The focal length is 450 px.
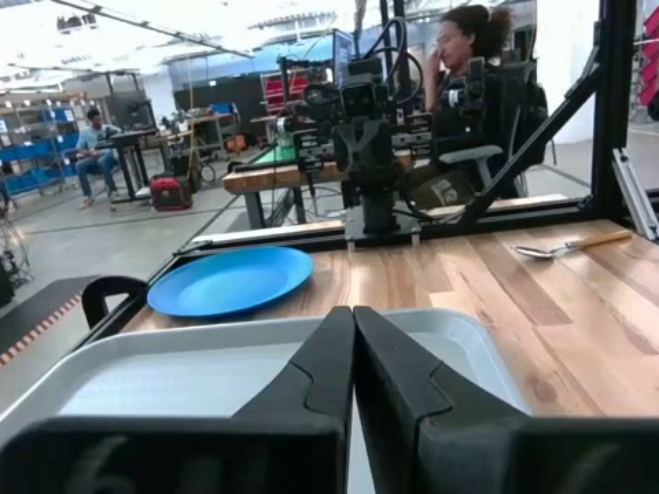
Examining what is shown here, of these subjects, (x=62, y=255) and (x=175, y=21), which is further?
(x=175, y=21)

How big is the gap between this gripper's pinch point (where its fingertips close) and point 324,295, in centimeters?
48.7

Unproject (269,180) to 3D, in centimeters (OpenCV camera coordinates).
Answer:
(-23.3, -25.8, 172.4)

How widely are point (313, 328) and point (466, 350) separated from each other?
0.156 meters

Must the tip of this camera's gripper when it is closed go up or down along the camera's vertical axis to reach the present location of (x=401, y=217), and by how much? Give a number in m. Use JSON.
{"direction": "up", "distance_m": 0.071}

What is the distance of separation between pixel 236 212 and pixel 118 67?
2542mm

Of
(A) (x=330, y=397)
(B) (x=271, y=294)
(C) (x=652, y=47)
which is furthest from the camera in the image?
(C) (x=652, y=47)

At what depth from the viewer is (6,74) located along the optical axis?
4.948 metres

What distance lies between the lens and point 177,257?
0.793m

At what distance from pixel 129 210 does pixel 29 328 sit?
2.732m

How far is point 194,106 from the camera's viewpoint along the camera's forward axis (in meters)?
5.377

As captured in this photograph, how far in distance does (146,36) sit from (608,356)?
5.901 metres

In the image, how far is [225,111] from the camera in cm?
543.8

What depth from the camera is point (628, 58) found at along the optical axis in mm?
653

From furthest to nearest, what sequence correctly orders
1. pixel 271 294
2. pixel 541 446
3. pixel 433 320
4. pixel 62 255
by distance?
pixel 62 255 → pixel 271 294 → pixel 433 320 → pixel 541 446

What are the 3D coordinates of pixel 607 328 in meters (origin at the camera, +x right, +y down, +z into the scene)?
(0.271, 0.080, 0.438)

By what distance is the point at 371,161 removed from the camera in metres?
0.633

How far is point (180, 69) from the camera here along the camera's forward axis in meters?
5.302

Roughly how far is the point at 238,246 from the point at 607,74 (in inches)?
25.64

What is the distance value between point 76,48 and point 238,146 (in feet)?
7.080

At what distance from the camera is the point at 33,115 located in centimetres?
517.5

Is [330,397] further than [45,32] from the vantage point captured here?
No

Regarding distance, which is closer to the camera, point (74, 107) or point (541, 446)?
point (541, 446)

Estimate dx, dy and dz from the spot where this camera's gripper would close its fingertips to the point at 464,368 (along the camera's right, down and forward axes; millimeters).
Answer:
(115, 90, 294)

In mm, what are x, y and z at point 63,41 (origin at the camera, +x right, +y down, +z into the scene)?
(-3087, -2385, 5028)

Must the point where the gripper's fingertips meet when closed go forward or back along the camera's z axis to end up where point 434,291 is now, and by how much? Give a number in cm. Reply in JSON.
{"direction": "forward", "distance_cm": 45.4}

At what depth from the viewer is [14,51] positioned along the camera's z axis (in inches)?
193.65
